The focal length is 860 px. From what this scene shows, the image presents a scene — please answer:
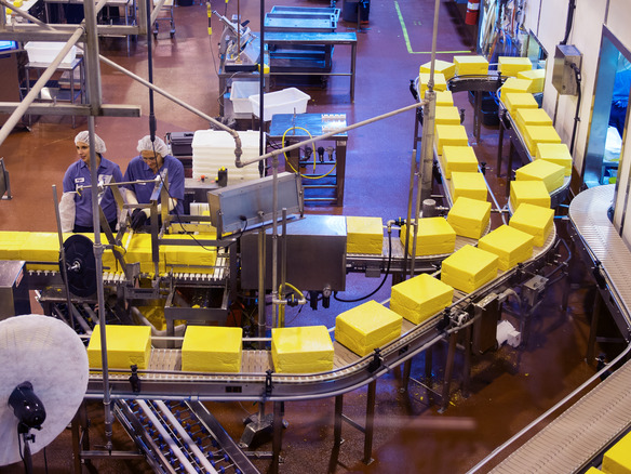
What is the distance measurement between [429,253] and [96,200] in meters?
3.93

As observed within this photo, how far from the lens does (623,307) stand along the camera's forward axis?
6.84m

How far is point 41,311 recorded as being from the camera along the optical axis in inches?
321

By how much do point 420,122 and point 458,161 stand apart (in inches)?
97.8

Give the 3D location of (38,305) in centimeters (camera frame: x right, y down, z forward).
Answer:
(-265, 66, 819)

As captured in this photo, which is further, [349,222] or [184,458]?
[349,222]

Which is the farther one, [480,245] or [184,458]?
[480,245]

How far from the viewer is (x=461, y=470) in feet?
21.0

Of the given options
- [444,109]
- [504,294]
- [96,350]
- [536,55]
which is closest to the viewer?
[96,350]

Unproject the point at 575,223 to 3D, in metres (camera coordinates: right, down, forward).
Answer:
(2.40, -0.13, 8.08)

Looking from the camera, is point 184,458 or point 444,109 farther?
point 444,109

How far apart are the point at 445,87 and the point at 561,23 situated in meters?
1.66

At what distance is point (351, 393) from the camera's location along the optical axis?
719cm

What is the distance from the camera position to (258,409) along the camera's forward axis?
6.92m

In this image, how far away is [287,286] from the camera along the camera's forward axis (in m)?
6.74

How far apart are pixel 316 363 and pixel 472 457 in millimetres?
1623

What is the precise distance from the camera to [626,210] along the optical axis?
26.7 ft

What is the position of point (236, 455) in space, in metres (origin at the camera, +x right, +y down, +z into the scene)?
(-0.55, 1.51, 5.99)

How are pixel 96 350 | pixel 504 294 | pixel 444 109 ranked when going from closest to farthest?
pixel 96 350
pixel 504 294
pixel 444 109

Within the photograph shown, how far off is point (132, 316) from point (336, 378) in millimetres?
2166

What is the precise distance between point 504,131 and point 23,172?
6.37 meters

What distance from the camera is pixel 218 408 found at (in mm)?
6993

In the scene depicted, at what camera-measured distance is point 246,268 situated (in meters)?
6.84
